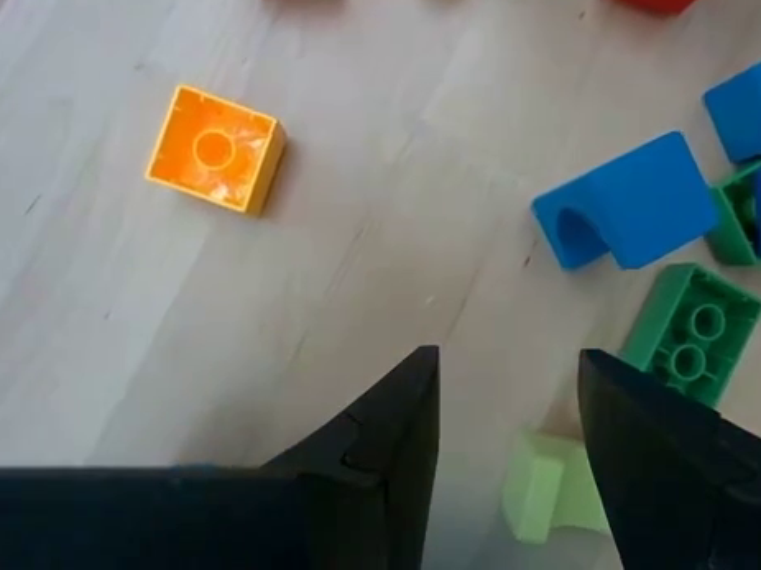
From the camera's view, is it untrue that the darker green studded block located at (691, 322) is not to the left of the orange square block located at (212, 147)?

no

Is it true that the darker green studded block located at (691, 322) is anywhere but the right half of the image?

no

To increase the gap between the orange square block located at (212, 147) and the pale green block located at (554, 483) by moving only the orange square block located at (212, 147), do I sweep it right or left in the image?

left

